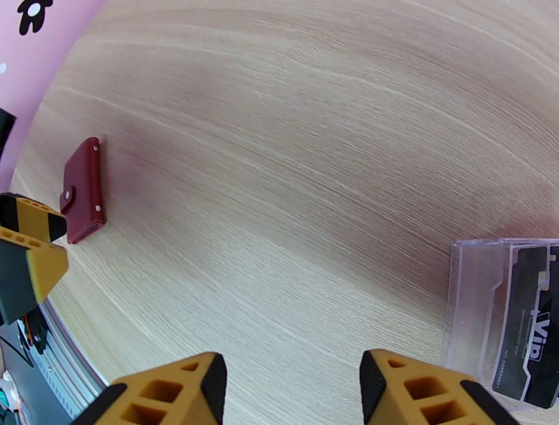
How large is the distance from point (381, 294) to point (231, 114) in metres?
0.180

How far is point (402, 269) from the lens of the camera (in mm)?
180

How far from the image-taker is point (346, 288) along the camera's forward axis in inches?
7.41

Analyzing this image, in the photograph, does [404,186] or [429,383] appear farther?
[404,186]

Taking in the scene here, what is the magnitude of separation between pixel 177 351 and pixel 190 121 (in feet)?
0.654

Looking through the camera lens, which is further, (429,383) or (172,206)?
(172,206)

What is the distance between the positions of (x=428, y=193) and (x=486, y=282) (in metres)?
0.074

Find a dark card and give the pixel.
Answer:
[535, 328]

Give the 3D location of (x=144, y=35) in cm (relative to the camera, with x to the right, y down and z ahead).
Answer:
(-19.6, -24.4, 29.1)

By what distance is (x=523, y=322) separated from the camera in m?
0.119

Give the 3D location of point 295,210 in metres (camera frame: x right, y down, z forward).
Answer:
(0.003, -0.006, 0.204)

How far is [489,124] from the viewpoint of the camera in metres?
0.172

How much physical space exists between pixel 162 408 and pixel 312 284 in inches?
5.78

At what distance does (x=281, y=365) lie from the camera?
0.192 meters

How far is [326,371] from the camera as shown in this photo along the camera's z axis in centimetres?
18.3

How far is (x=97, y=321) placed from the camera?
0.246 m

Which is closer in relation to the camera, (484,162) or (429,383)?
(429,383)

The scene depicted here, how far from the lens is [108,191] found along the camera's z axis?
0.261 meters
